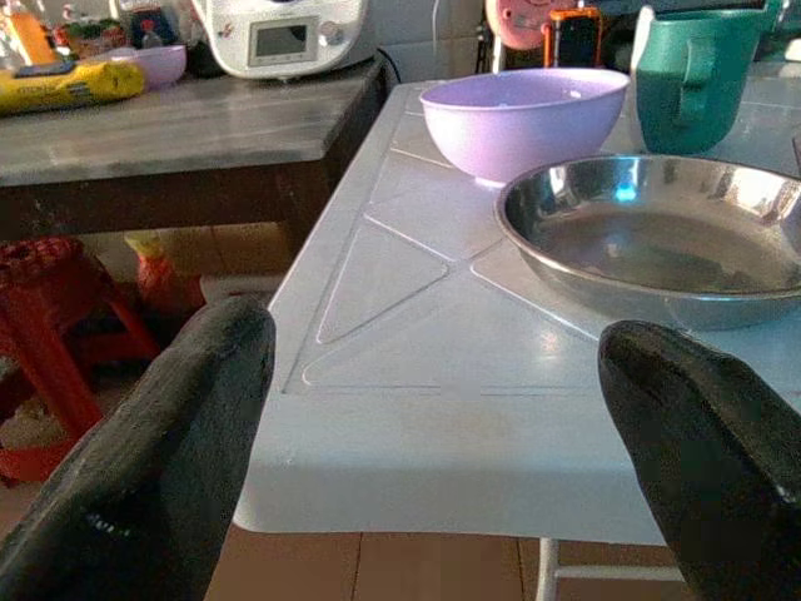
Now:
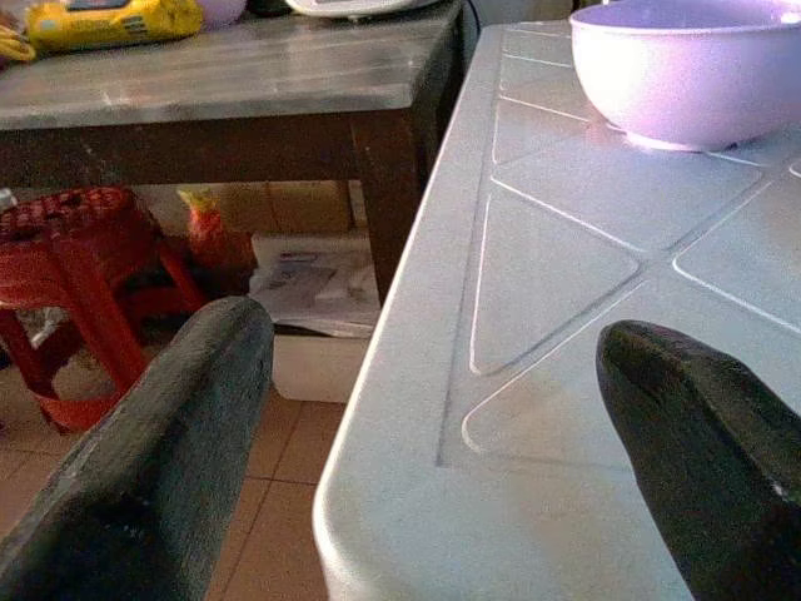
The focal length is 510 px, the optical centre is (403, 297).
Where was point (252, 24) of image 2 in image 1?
[191, 85]
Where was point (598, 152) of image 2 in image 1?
[450, 191]
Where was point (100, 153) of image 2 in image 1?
[48, 207]
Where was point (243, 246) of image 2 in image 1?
[192, 288]
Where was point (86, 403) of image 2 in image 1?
[36, 450]
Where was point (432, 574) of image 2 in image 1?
[266, 446]
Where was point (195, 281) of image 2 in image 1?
[146, 324]
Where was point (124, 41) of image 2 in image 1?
[70, 104]
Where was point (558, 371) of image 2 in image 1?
[372, 337]
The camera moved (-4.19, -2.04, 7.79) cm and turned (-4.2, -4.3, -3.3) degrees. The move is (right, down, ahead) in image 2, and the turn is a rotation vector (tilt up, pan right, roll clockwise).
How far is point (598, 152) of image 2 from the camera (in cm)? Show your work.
Same point in image 1: (450, 191)
Lens distortion: small
Without the rotation = (450, 191) rotated by (4.2, 4.3, 3.3) degrees = (497, 154)
Parallax in x = 497 - 598 = -101 px
Pixels from centre = 497 - 403 = 94 px
Depth = (focal length × move right - pixels from centre × move ahead) / parallax = (510 × (-4.19) - 94 × 7.79) / (-101) = (-2136.9 - 732.26) / (-101) = -2869.16 / (-101) = 28.4 cm
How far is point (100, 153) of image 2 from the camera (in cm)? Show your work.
Same point in image 1: (48, 207)
Lens distortion: small
Without the rotation = (48, 207) rotated by (4.2, 4.3, 3.3) degrees = (103, 154)
Parallax in x = 103 - 100 = 3 px, too small to triangulate
Estimated depth ≈ 55.6 cm
